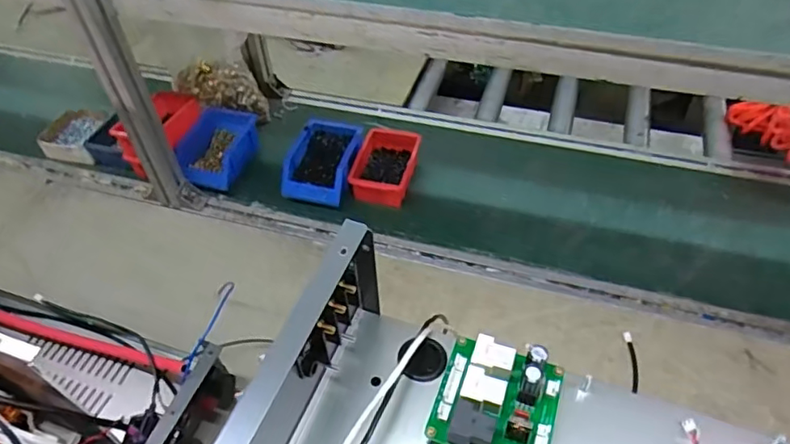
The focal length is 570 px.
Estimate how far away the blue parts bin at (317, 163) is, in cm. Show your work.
Opposite edges: (333, 121), (306, 202)
Real size ≈ 15.1 cm
Size in pixels = √((333 - 306)² + (202 - 121)²) = 85 px
Depth = focal length · real size / size in pixels = 570 · 15.1 / 85 = 101.3 cm
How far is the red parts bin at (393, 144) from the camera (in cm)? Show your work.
Opposite edges: (395, 129), (372, 203)
Real size ≈ 13.7 cm
Size in pixels = √((395 - 372)² + (203 - 129)²) = 77 px
Depth = focal length · real size / size in pixels = 570 · 13.7 / 77 = 101.4 cm
